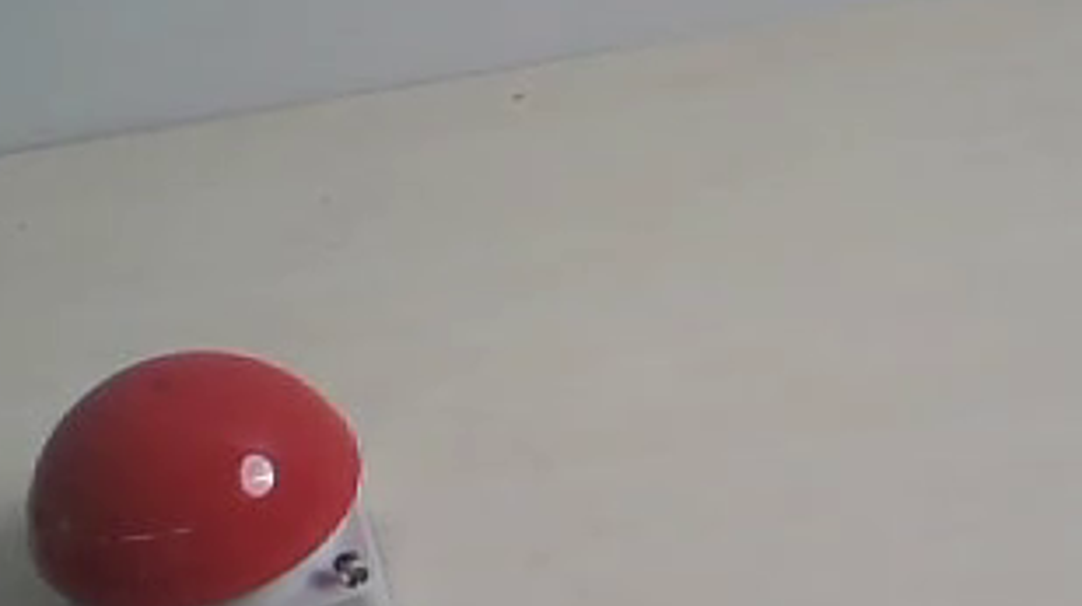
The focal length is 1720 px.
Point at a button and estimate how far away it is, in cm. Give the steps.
Position in the image: (190, 481)
Opposite edges: (40, 574), (364, 470)
Apparent size = √((364 − 40)² + (574 − 470)²) = 340 px
True size ≈ 8.7 cm
Distance = focal length × true size ÷ apparent size = 1720 × 8.7 ÷ 340 = 44.0 cm
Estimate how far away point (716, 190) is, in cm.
62.3
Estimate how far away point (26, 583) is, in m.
0.52
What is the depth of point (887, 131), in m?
0.64
